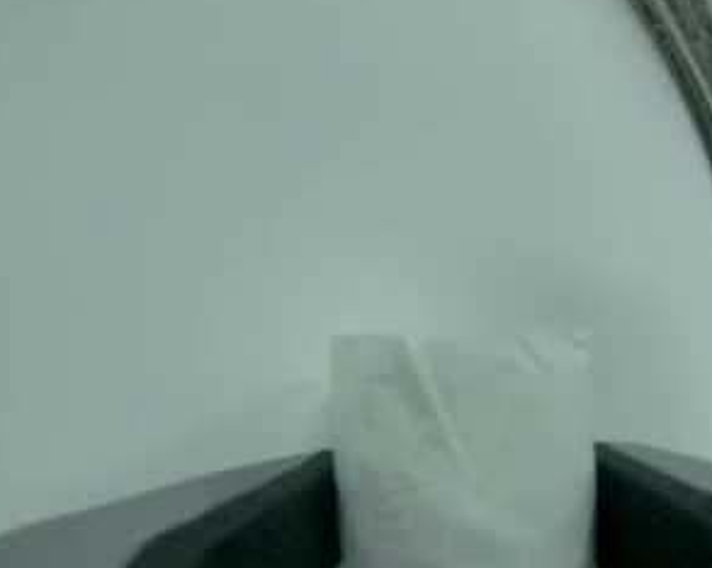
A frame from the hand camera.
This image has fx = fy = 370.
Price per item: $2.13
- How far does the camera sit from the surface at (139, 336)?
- Approximately 11.4 cm.
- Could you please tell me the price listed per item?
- $2.13
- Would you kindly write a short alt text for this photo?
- A blurry close-up of a crinkled whitish item between two dark gripper fingers above a pale surface.
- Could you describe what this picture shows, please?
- The picture shows a wrinkled, whitish item between two dark fingers at the bottom, against a smooth pale surface, with something striped and greyish in the top right corner.
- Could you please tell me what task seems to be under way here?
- Gripping or moving a whitish item
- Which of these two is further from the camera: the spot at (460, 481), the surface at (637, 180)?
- The surface at (637, 180).
